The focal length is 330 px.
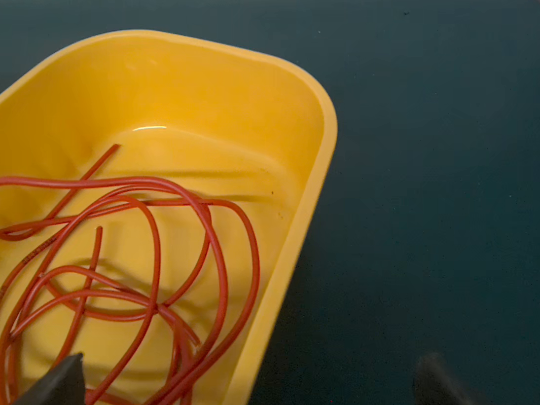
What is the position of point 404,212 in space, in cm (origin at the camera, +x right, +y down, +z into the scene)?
(7.7, 0.5, 19.9)

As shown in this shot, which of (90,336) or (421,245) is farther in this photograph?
(421,245)

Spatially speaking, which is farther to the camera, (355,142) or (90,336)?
(355,142)

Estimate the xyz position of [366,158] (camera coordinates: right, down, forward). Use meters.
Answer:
(0.062, -0.028, 0.221)

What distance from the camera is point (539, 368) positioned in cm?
15.6

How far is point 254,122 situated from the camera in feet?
0.652

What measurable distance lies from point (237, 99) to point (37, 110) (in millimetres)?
111

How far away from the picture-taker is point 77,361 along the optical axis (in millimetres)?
87

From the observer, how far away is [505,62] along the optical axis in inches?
10.76

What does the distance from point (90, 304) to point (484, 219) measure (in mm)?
217

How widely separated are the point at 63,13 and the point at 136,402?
0.367m

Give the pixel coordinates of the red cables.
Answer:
[155,227]

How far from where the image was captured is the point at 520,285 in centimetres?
17.6

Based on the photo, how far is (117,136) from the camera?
0.716ft

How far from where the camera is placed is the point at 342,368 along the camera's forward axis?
0.155 metres

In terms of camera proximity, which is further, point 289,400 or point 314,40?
point 314,40

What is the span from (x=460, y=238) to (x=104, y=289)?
0.190 metres

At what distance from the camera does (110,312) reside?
163mm

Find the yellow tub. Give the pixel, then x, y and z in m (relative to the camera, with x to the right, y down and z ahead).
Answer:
(180, 66), at (-0.054, -0.076, 0.192)
